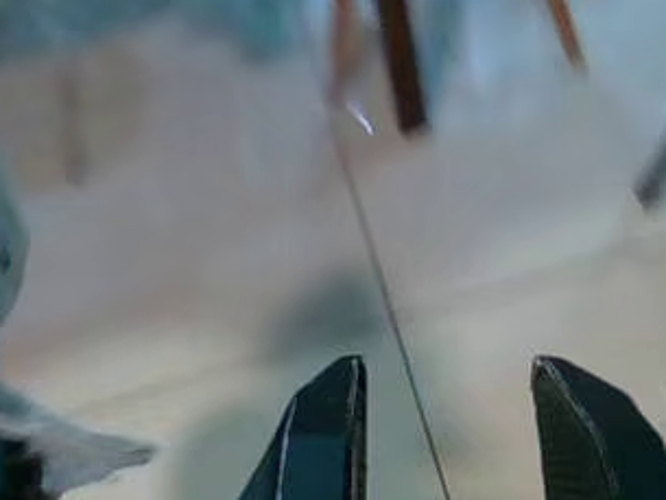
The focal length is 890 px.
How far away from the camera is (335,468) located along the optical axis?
0.083 metres

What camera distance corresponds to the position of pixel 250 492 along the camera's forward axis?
8.5 cm

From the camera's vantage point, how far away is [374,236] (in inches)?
43.34

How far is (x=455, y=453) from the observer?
2.909 ft

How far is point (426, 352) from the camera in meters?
0.971
